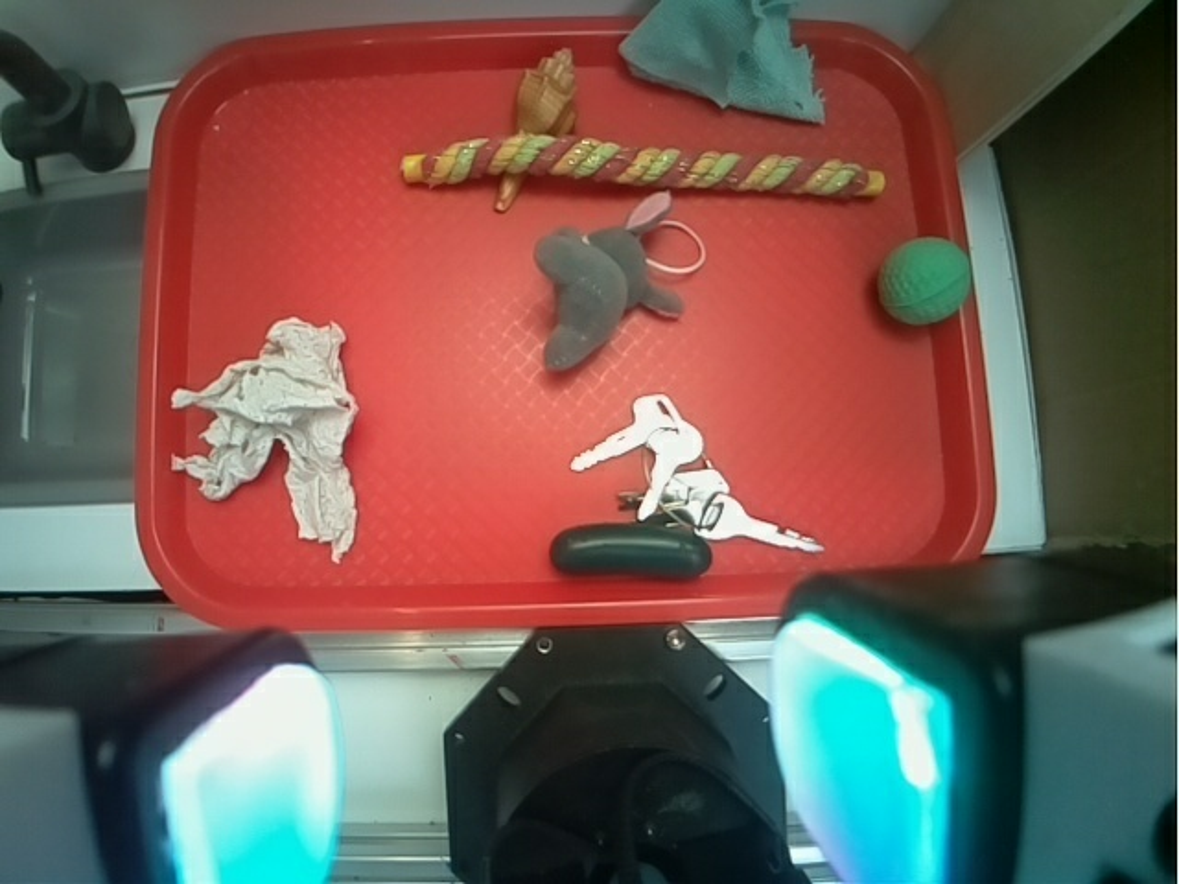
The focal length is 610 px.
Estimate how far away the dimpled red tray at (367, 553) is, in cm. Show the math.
True span ≈ 41.9 cm
Edge pixels: (140, 336), (975, 310)
Span in the image = √((975 − 140)² + (336 − 310)²) = 835 px
Distance from the camera = focal length × true span / span in the image = 610 × 41.9 / 835 = 30.6 cm
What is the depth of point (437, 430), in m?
0.303
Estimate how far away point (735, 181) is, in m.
0.305
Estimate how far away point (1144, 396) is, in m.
0.253
